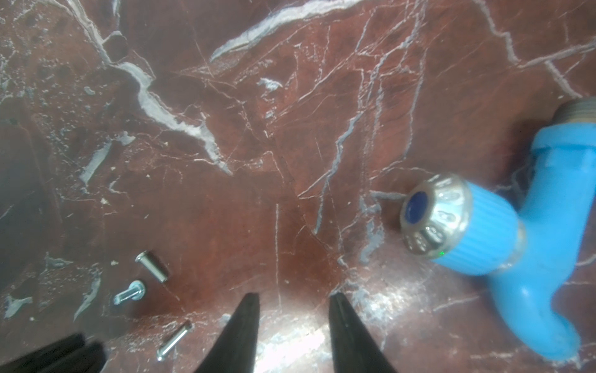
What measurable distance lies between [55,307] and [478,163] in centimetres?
28.7

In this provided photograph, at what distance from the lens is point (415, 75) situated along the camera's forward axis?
12.4 centimetres

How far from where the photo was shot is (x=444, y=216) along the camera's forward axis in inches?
3.33

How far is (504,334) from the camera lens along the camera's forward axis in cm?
11.1

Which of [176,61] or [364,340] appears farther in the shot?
[176,61]

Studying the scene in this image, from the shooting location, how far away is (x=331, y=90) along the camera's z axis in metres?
0.130

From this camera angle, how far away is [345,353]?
7.3 centimetres

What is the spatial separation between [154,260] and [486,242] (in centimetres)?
17.9

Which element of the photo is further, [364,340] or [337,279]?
[337,279]

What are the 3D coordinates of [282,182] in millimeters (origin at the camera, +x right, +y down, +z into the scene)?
(-6, -1, 131)

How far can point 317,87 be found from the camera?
131 millimetres

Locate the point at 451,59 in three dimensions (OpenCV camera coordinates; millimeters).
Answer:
(92, -67, 122)

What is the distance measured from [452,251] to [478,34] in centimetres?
12.0

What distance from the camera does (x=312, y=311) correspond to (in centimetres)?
12.4

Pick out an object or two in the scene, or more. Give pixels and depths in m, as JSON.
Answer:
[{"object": "blue tap", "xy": [484, 232], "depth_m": 0.081}]

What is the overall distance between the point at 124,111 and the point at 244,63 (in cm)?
9.1

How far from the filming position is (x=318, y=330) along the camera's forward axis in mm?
123

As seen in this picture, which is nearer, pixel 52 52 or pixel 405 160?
pixel 405 160
